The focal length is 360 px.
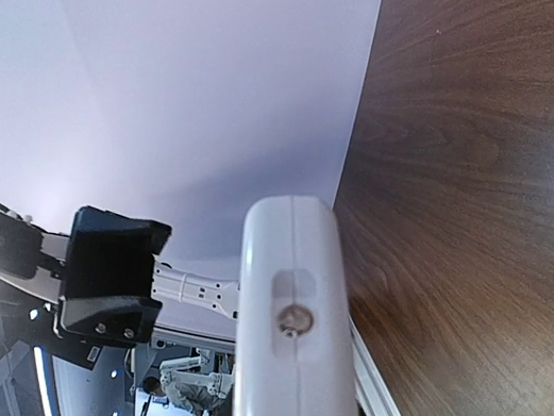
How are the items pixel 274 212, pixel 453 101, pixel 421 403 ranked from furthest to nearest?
pixel 453 101
pixel 421 403
pixel 274 212

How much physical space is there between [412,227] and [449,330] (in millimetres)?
140

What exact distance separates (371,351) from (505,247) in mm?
245

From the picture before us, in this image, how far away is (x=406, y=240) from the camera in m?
0.40

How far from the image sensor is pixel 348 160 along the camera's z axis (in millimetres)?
679

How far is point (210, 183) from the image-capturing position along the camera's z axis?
744mm

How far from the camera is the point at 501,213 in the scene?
24.7 centimetres

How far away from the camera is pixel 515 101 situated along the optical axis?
0.791ft

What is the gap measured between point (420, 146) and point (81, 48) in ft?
2.31

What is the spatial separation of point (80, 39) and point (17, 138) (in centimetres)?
27.5

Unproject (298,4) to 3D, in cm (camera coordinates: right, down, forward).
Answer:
(4.3, -42.1, 66.7)

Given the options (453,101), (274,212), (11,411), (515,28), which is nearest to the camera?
(274,212)

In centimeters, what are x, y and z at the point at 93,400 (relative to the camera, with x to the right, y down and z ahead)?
(-240.1, 254.4, 385.4)

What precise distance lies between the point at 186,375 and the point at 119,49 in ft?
4.05

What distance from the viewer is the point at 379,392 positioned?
374 millimetres

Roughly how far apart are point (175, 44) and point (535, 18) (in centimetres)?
64.7

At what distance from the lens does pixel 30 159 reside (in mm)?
700

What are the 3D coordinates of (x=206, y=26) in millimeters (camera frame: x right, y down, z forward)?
(-146, -371, 665)

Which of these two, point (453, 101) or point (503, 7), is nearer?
point (503, 7)

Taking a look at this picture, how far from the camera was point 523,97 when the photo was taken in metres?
0.23

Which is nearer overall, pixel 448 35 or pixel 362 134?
pixel 448 35

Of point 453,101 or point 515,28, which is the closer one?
point 515,28

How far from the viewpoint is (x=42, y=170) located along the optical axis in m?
0.71
